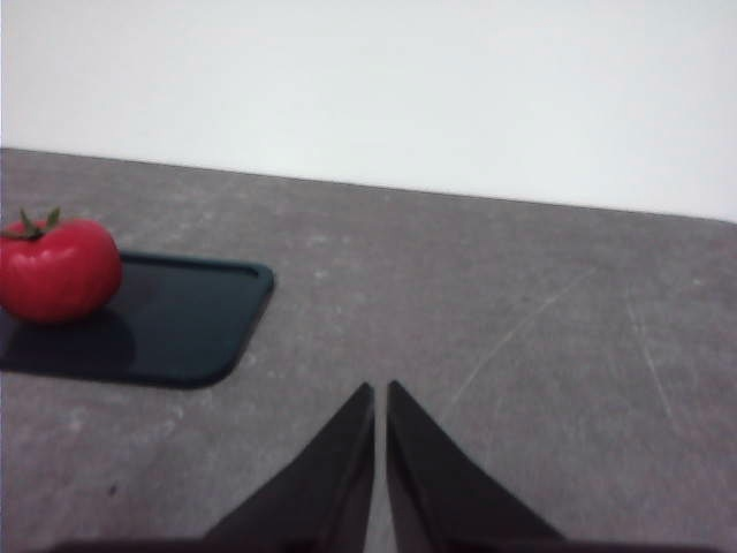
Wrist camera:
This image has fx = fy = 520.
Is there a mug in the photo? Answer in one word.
No
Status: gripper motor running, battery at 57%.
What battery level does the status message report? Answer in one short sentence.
The battery is at 57%.
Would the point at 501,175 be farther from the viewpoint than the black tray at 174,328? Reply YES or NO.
YES
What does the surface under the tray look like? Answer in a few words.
Grey with mottled, stone-like markings
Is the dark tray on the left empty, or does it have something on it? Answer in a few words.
It has something on it
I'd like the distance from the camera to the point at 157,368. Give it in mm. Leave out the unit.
331
